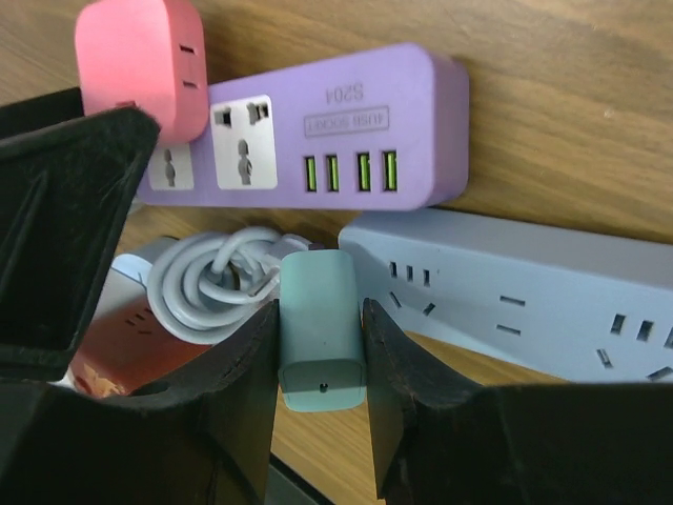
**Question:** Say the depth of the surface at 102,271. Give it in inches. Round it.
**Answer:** 5 inches

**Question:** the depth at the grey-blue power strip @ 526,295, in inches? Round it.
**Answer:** 5 inches

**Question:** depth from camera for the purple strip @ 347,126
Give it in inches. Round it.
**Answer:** 5 inches

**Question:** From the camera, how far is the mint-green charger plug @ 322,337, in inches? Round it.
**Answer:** 5 inches

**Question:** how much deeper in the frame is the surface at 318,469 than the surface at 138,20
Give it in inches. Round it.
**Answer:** 6 inches

